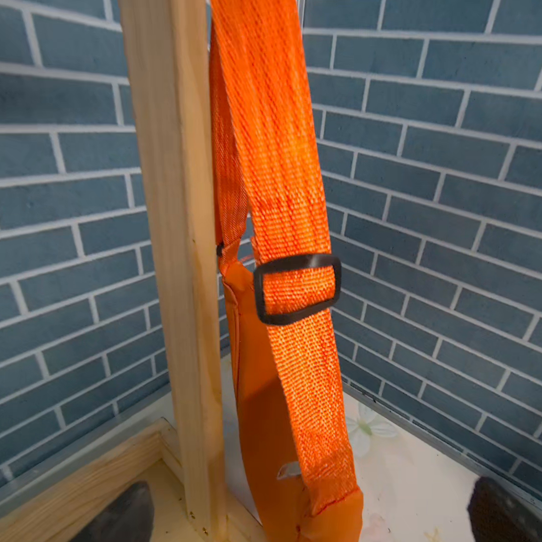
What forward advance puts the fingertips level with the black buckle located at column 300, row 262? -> 38 mm
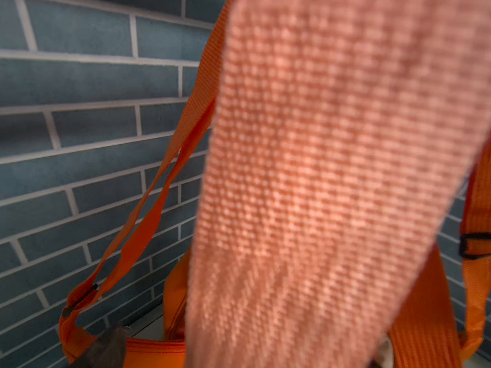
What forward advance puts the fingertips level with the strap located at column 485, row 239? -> 79 mm
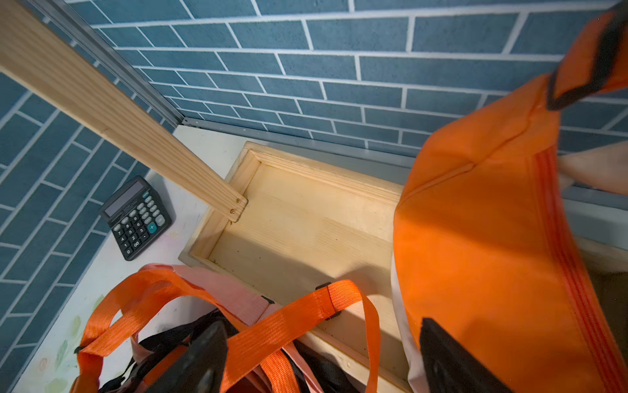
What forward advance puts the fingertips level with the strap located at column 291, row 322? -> 119 mm
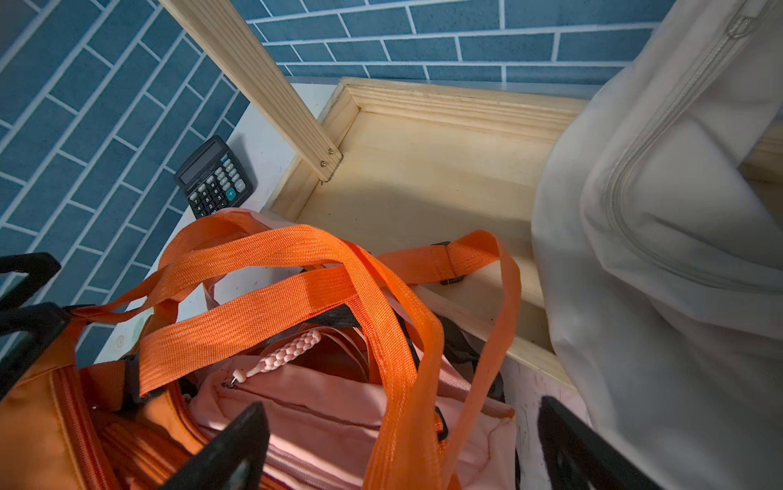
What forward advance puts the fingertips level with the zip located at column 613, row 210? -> 139 mm
